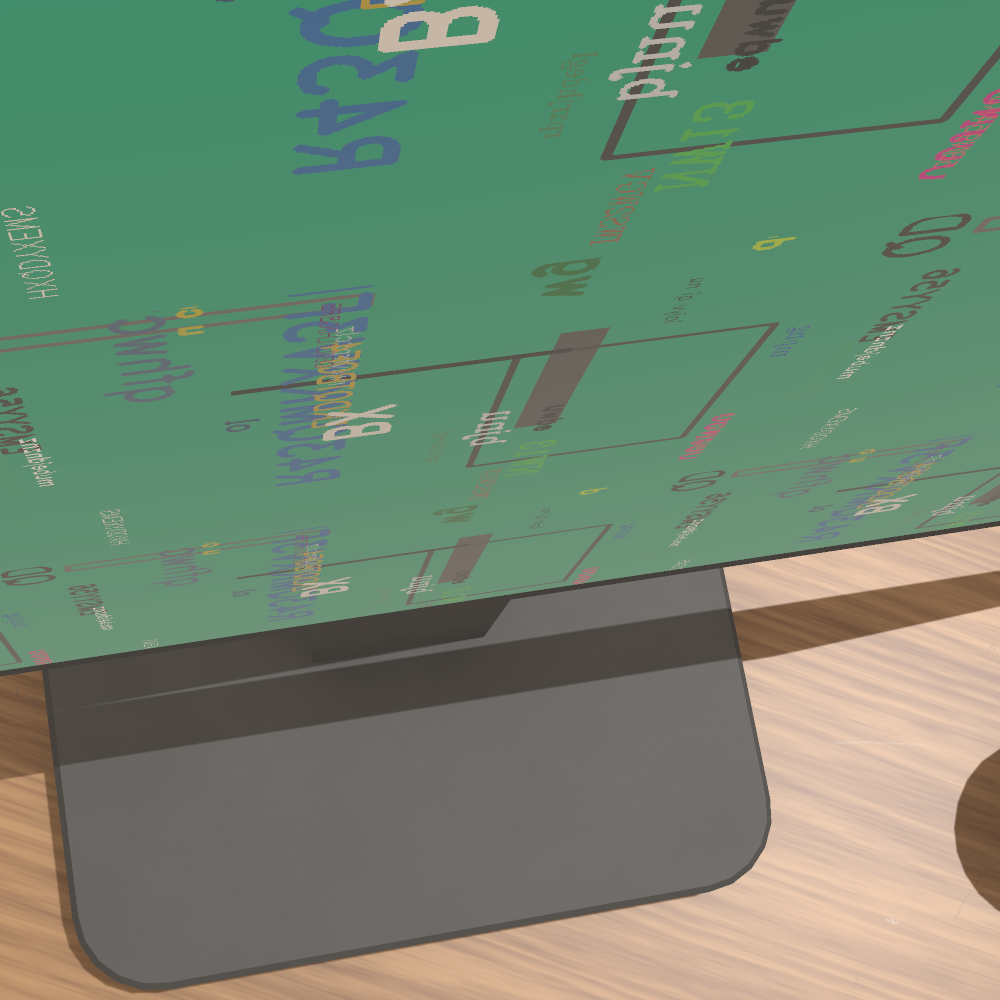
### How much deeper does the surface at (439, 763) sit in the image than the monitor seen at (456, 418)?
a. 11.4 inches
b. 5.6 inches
a

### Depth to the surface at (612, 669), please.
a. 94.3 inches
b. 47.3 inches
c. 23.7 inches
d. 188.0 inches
c

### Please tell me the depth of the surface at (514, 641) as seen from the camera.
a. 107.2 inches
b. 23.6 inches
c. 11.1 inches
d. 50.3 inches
b

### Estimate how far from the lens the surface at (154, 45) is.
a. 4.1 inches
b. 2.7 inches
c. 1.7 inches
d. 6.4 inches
d

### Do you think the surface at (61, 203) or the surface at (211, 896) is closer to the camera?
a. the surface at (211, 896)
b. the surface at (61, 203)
b

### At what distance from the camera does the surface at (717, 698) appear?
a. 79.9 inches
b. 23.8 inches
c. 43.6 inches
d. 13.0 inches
b

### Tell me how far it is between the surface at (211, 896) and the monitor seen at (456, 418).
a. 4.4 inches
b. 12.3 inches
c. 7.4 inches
b

